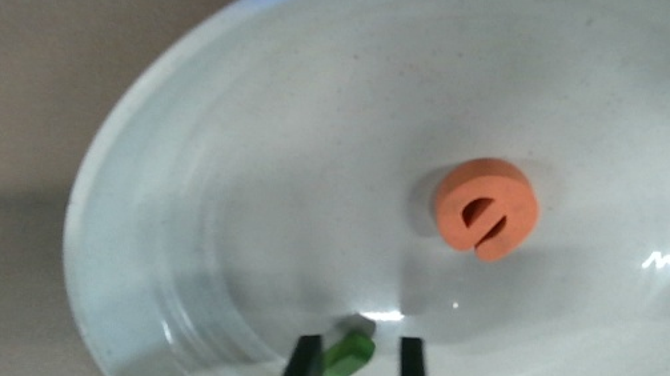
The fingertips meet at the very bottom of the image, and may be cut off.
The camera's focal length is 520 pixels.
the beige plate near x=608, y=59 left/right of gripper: right
